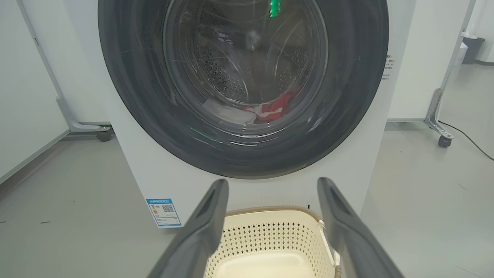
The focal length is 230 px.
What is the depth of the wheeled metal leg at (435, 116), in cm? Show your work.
Real size ≈ 23.6 cm
Edges: (431, 99), (443, 147)
Size in the image = √((443 − 431)² + (147 − 99)²) = 49 px
Distance = focal length × real size ÷ size in the image = 230 × 23.6 ÷ 49 = 110.8 cm
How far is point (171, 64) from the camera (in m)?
0.410
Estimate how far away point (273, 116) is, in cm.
49.3
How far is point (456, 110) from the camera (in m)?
1.374
